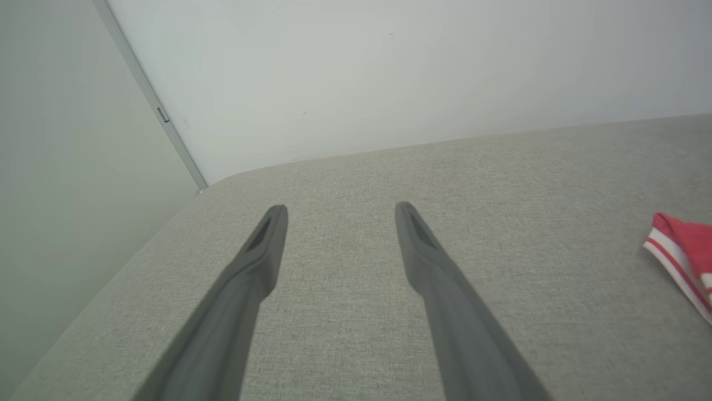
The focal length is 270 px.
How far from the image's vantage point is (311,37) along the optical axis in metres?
0.535

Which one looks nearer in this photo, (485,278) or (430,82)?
(485,278)

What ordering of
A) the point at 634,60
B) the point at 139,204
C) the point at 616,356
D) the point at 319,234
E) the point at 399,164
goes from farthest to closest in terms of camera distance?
the point at 139,204
the point at 634,60
the point at 399,164
the point at 319,234
the point at 616,356

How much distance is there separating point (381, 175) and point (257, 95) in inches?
16.09

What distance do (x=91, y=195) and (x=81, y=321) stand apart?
32.1cm

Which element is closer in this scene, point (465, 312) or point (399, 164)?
point (465, 312)

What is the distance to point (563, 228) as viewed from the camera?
0.228 meters

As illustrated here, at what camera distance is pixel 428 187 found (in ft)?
1.042

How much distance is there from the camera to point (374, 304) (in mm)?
206

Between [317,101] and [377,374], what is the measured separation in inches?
21.60

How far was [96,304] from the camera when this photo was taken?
29.0 cm

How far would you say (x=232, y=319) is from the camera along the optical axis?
0.218 feet

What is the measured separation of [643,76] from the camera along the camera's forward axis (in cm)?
48.6

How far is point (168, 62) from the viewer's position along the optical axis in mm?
594

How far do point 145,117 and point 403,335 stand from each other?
0.718m

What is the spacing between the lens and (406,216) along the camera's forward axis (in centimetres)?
9.7

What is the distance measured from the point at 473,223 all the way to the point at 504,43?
0.421 m

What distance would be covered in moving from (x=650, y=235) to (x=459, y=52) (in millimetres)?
441

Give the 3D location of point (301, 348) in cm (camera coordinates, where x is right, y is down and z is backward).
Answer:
(-3.8, 11.1, -19.0)

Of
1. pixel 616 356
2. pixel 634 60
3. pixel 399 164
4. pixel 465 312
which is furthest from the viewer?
pixel 634 60

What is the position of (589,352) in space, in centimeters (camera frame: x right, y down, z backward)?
(13.7, 9.5, -15.3)

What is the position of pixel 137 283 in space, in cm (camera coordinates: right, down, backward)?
(-24.5, 10.3, -29.7)

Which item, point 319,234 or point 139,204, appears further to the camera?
point 139,204
